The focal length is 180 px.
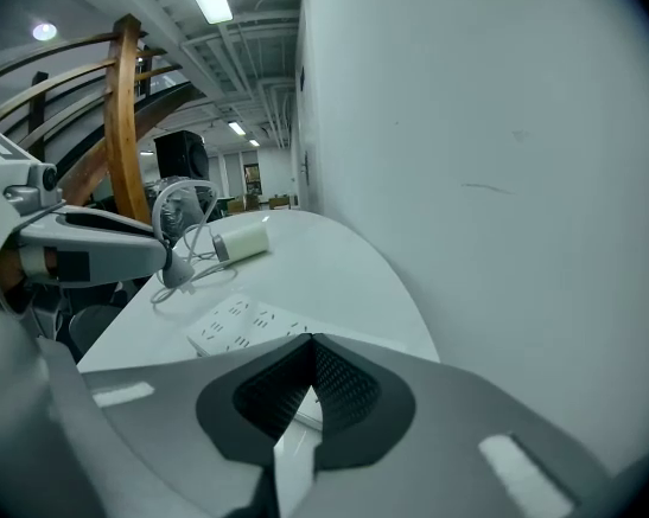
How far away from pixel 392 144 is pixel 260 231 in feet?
1.044

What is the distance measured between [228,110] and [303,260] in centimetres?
355.0

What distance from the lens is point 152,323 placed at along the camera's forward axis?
0.690ft

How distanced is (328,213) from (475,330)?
803 mm

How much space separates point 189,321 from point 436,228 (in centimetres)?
36.9

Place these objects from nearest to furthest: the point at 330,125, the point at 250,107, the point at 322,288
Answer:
the point at 322,288 < the point at 330,125 < the point at 250,107

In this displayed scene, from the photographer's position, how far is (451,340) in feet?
0.652

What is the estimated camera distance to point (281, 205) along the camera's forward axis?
152.99 inches

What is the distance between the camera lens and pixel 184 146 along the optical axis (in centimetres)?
152.6

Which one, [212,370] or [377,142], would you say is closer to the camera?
[212,370]

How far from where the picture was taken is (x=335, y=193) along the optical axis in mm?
702

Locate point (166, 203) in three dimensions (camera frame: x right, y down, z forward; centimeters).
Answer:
(-128.3, -44.4, 113.0)

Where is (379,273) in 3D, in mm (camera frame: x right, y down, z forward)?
(99, 26, 322)

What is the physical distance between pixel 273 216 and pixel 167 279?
26.47 inches

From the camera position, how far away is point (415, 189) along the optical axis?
0.240 m

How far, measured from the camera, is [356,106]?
14.15 inches

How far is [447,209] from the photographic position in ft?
0.622

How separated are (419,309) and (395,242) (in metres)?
0.125

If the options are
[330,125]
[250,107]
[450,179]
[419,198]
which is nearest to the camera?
[450,179]

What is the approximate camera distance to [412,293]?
0.934ft

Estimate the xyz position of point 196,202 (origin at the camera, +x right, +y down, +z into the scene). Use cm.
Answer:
(-128.2, -56.3, 151.3)

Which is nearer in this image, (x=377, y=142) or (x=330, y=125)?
(x=377, y=142)
